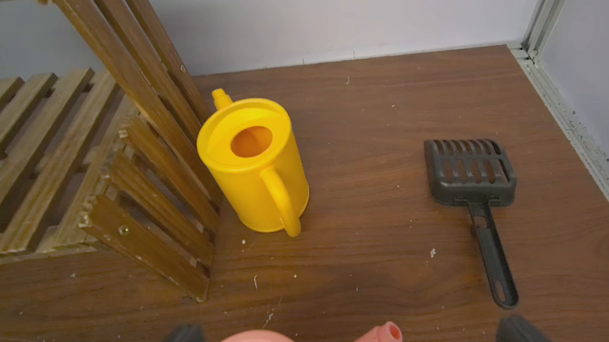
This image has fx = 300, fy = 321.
Is the black slotted scoop at (472,178) less than 50 cm away from the gripper tips or not?
Answer:
yes
From the wrist camera, does the small yellow watering can at (246,141) show up left or right of the gripper?
Answer:
left
how far do I still have to push forward to be even with the small yellow watering can at (246,141)
No need to be exact.
Answer:
23 cm
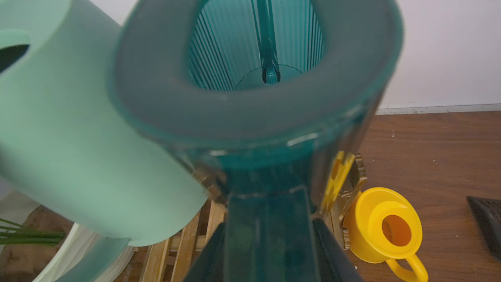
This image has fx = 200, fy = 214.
Is the small yellow watering can at (383,225) less than 13 cm away from the gripper tips or not?
Answer:
no
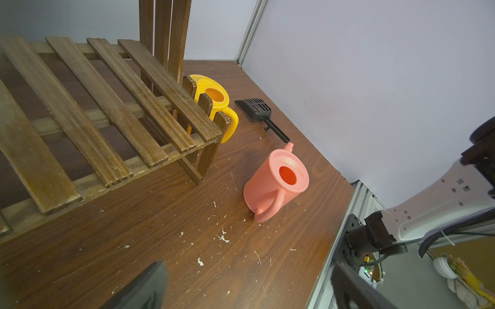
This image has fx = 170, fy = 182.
Is the pink can at (279,180) less than 30 cm away from the gripper tips or not?
Answer:
yes
